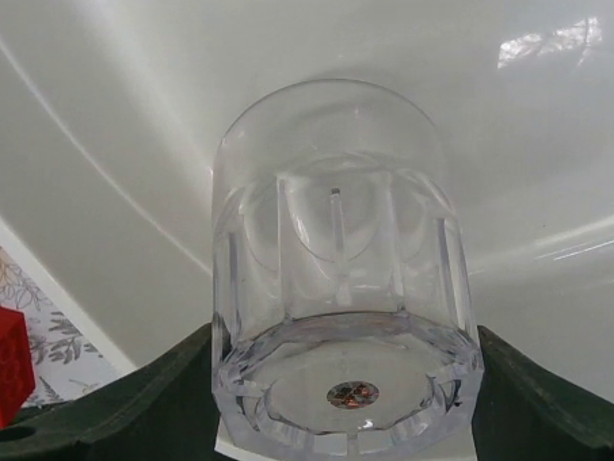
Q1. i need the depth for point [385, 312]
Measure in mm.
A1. about 111 mm

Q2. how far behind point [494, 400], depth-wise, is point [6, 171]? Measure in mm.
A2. about 55 mm

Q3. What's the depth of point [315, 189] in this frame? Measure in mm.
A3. about 132 mm

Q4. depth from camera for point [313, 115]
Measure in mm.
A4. about 151 mm

